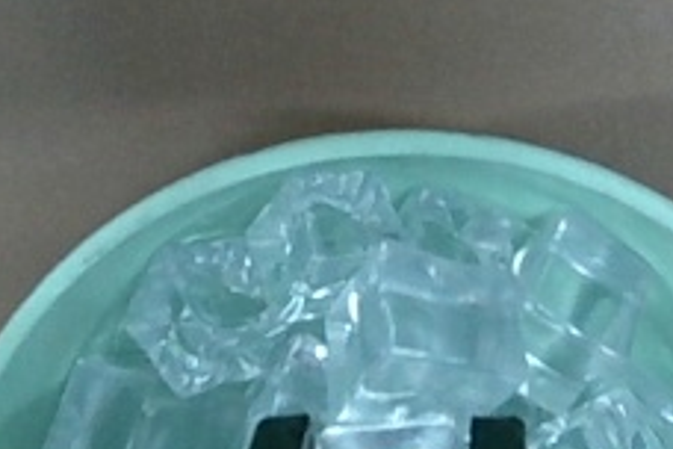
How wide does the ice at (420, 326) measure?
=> 3.0cm
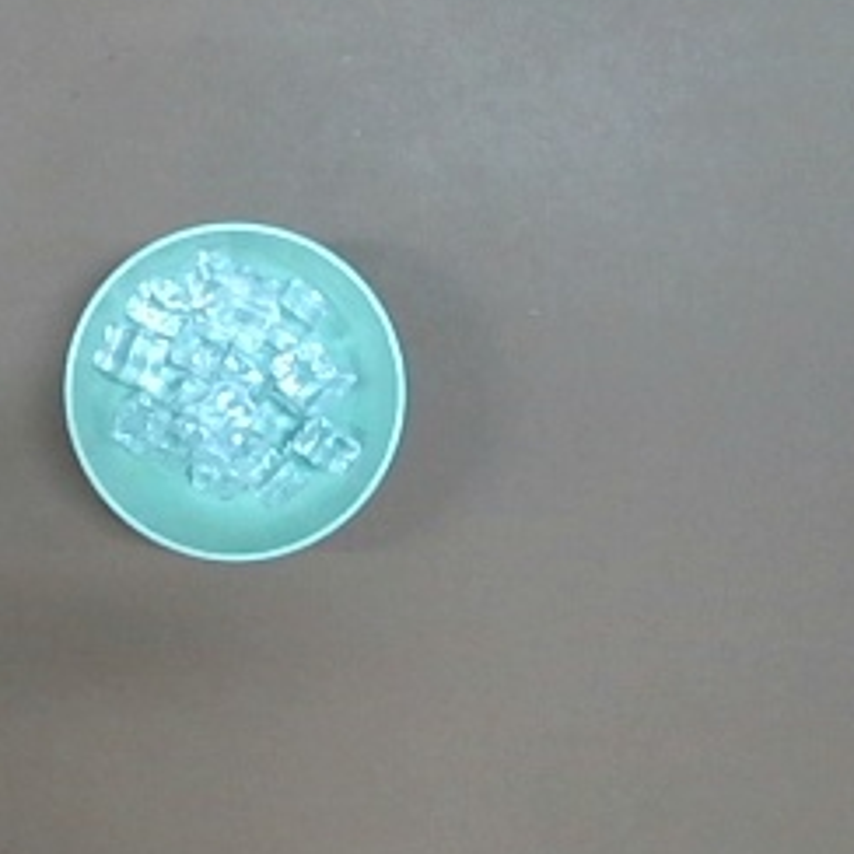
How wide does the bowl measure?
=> 13.7cm
